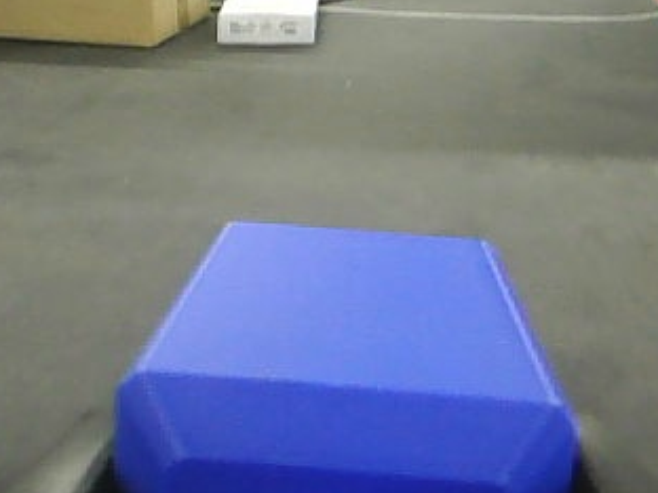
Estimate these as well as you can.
blue block (x, y): (344, 390)
farther item, pixel (475, 268) vs pixel (142, 321): pixel (142, 321)
depth to pixel (110, 32): 148.1 centimeters
